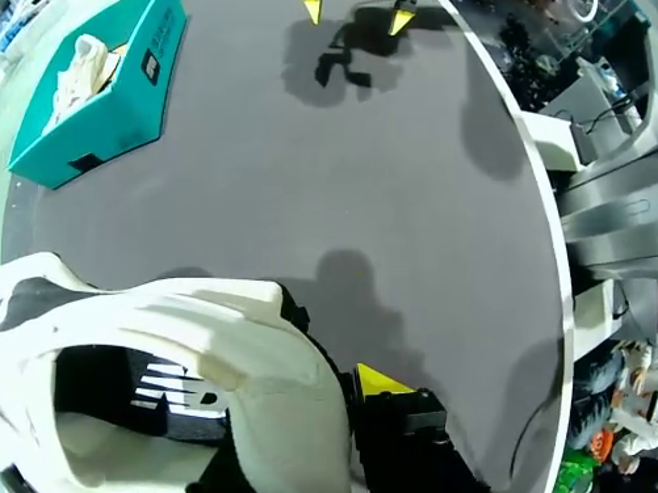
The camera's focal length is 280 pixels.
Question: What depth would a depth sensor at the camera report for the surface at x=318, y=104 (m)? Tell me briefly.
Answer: I'd say 0.377 meters.

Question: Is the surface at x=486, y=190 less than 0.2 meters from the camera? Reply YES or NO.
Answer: NO.

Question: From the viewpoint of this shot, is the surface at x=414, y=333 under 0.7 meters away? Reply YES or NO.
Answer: YES.

